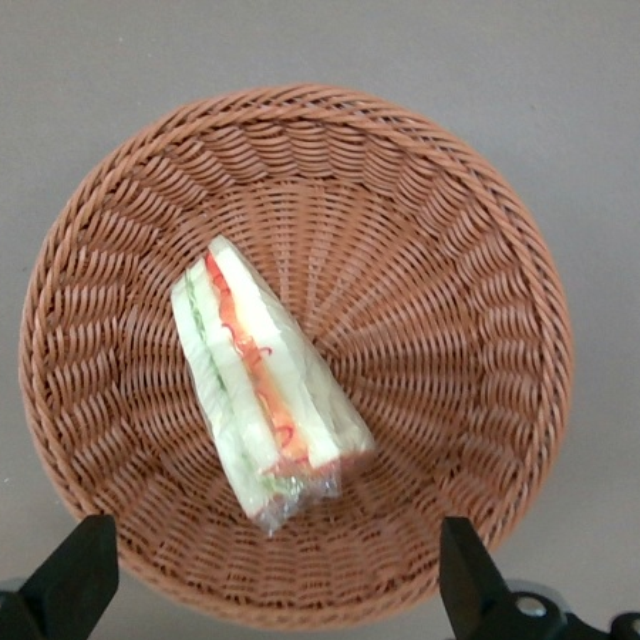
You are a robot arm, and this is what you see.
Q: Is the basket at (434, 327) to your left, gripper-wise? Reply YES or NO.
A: NO
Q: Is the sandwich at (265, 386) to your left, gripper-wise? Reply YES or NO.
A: YES
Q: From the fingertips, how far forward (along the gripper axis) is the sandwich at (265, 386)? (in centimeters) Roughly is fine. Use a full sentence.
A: The sandwich at (265, 386) lies ahead of the gripper tips, along the gripper axis, by 8 centimeters.
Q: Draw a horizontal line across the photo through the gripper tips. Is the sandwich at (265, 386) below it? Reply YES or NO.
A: NO.
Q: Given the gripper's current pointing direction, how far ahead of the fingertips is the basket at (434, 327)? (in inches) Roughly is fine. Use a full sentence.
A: In the gripper's forward direction, the gap from the tips to the basket at (434, 327) measures 7 inches.
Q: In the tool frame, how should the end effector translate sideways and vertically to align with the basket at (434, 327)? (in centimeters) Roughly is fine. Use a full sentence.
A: The gripper should go 8 centimeters to the right and 4 centimeters up.
